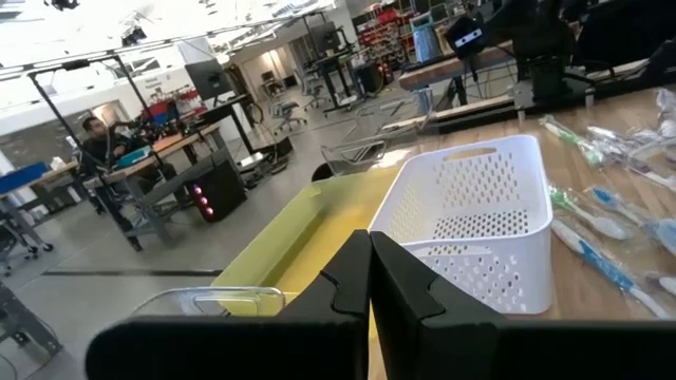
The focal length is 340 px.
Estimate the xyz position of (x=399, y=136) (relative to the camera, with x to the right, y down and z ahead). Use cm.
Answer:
(13.7, -13.0, 79.1)

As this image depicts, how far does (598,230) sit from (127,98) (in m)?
5.14

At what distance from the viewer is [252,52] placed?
5.31 metres

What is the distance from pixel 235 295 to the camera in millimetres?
342

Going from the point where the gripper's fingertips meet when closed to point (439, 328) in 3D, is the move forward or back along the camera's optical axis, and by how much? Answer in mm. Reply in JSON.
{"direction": "back", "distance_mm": 56}

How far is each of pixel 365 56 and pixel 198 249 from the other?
3.85m

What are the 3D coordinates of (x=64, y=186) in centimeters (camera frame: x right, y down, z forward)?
(-386.4, -9.6, 473.8)

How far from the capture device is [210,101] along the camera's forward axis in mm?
4369

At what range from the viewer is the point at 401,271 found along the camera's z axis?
0.252ft

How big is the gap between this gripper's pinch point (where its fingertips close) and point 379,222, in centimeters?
23.4

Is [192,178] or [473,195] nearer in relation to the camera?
[473,195]

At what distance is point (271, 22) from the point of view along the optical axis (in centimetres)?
532.1

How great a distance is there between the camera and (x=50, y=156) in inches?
159.22

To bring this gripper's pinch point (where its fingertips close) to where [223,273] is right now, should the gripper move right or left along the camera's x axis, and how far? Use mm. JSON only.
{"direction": "left", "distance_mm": 150}

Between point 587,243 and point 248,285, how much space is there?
0.36 meters

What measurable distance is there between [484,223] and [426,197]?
77 millimetres

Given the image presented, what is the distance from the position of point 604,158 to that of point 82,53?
5399 mm

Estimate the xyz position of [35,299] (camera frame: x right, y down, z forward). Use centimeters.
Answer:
(-300.4, 104.5, 332.9)

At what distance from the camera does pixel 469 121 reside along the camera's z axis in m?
0.77

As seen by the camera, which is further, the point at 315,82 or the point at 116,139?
the point at 315,82

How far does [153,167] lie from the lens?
11.317 ft

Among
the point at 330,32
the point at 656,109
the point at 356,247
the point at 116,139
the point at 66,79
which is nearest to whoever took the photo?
the point at 356,247

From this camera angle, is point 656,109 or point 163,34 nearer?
point 656,109

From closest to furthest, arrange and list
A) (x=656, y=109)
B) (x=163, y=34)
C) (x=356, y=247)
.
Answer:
(x=356, y=247) < (x=656, y=109) < (x=163, y=34)

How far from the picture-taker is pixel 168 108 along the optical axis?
374.9 centimetres

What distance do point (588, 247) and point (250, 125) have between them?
17.706 feet

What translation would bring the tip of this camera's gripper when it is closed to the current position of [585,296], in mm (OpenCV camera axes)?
(177, 60, 149)
